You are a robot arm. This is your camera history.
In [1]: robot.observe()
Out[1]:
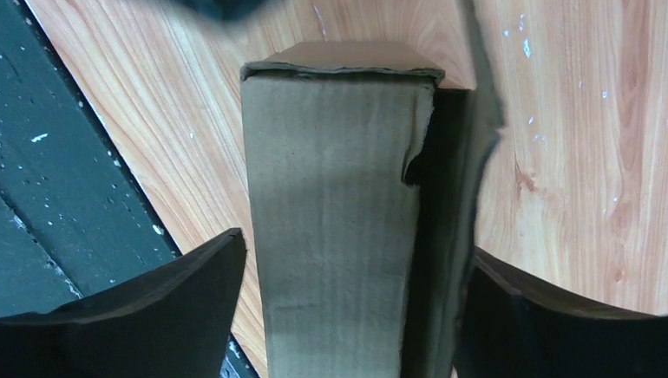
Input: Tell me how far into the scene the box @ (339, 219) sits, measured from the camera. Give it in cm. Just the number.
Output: 10.5
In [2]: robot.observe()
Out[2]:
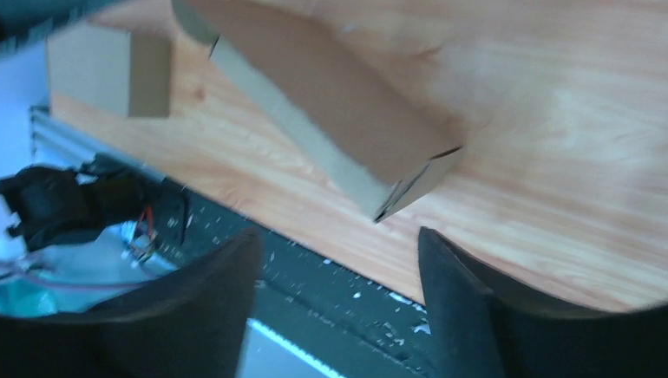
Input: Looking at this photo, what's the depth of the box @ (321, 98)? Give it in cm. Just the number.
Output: 24.6
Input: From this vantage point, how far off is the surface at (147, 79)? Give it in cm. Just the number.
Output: 42.1
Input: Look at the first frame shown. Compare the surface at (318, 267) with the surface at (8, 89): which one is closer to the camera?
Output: surface at (318, 267)
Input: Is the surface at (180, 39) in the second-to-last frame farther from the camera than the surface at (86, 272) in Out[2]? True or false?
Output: False.
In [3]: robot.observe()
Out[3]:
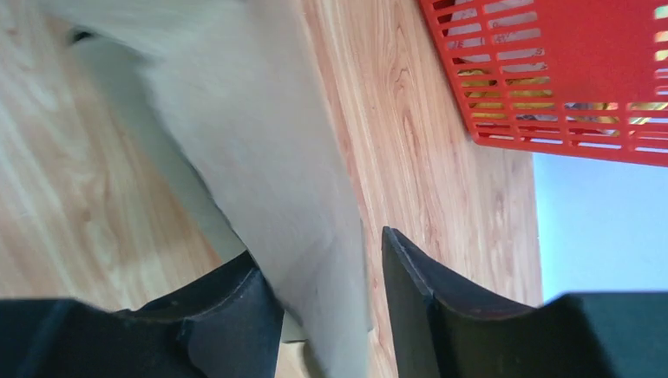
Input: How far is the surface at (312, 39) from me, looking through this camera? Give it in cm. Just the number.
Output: 28.3
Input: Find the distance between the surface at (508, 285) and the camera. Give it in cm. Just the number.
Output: 59.8
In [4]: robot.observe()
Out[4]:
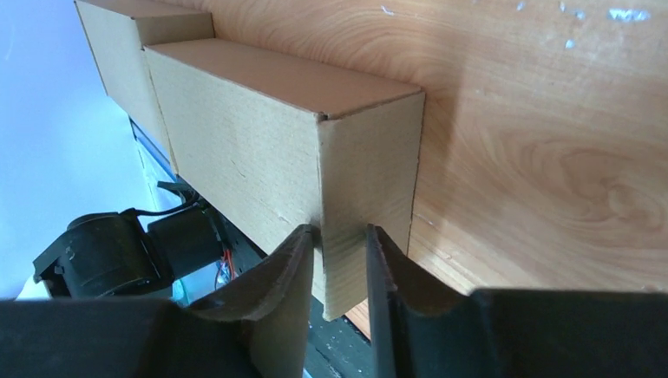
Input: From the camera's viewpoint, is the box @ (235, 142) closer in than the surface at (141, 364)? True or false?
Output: False.
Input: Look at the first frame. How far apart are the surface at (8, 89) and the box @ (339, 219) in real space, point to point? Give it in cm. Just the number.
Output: 17.5
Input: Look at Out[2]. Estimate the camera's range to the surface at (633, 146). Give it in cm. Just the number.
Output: 22.9
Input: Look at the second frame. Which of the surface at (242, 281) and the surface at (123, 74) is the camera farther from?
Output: surface at (123, 74)
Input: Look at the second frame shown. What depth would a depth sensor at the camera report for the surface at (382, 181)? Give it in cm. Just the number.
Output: 20.9
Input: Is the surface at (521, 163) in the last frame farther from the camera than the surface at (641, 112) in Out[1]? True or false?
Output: False.
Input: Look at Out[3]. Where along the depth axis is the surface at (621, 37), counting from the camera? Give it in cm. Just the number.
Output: 27.9
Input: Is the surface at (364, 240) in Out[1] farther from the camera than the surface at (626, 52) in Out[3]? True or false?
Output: False.
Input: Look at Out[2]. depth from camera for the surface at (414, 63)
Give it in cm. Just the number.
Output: 29.1
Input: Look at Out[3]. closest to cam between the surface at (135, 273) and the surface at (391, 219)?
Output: surface at (135, 273)
